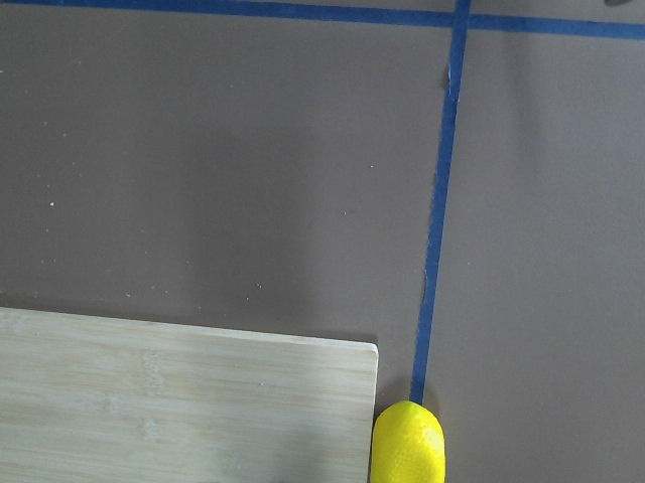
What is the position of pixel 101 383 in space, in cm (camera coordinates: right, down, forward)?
(-17.4, 11.3, 36.4)

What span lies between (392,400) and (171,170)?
0.25 meters

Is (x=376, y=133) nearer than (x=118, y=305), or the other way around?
(x=376, y=133)

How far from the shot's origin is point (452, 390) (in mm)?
360

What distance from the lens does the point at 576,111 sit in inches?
12.76

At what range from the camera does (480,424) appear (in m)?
0.36

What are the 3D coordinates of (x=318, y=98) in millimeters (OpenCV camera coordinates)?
(-3, -103, 337)

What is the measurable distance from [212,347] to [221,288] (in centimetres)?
4.5

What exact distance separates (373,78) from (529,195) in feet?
0.46

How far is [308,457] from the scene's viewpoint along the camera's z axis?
1.188ft

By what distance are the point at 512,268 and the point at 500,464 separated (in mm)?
157

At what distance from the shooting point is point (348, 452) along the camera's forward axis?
1.181 feet

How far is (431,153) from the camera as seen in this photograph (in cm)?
33.6

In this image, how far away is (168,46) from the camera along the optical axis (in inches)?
13.40

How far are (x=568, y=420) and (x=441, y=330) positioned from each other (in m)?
0.12

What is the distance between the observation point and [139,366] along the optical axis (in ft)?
1.18

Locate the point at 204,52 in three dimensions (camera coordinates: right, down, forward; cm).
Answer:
(-8.7, -13.6, 33.9)

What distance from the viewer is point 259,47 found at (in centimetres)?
33.5

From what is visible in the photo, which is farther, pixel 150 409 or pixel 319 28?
pixel 150 409

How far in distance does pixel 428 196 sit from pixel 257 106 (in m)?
0.14

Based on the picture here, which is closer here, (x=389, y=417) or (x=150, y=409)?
(x=389, y=417)
